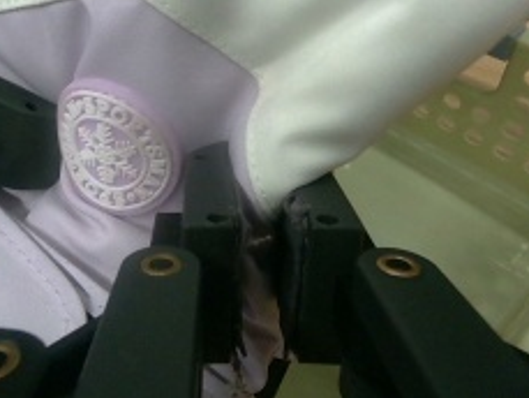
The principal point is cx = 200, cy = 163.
Write the position of the round badge relative to the camera as x, y, z, in mm, using the axes x right, y down, z forward.
Answer: (-16, -3, 97)
in camera coordinates (x right, y down, z forward), what is the position of the pale lilac fabric glove? use mm.
Answer: (9, -25, 86)
